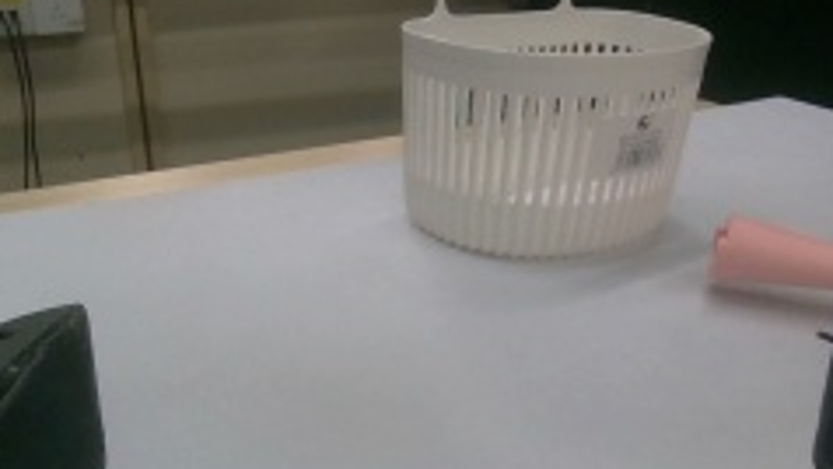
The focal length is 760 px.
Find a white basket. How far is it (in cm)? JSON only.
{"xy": [547, 96], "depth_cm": 32.8}
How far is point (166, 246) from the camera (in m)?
0.376
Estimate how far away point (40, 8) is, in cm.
127.9
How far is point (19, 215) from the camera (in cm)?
40.5
